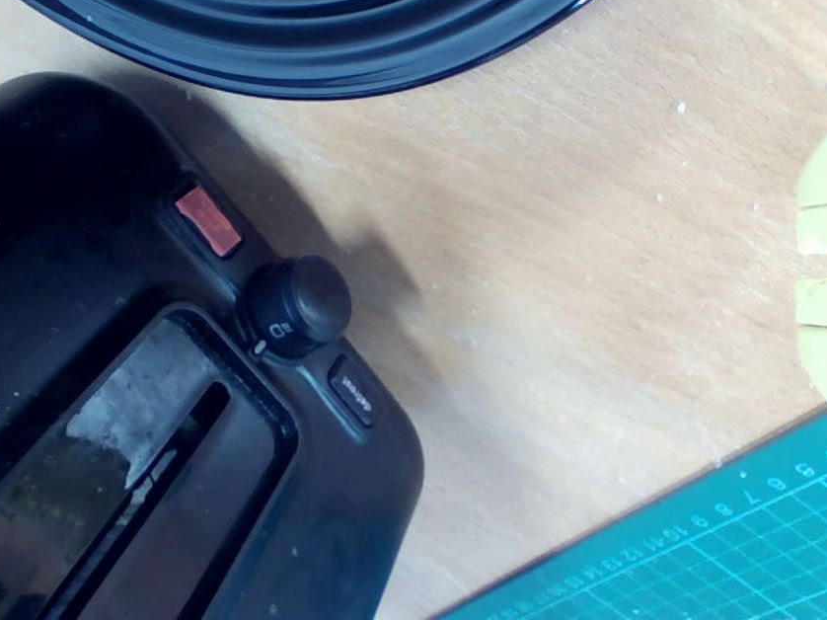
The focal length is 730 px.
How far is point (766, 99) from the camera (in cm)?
21.4
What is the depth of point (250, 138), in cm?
28.7
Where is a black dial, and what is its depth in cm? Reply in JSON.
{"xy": [298, 305], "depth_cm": 23.9}
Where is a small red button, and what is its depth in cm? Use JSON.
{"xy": [208, 219], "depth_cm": 24.4}
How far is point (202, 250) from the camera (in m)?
0.240
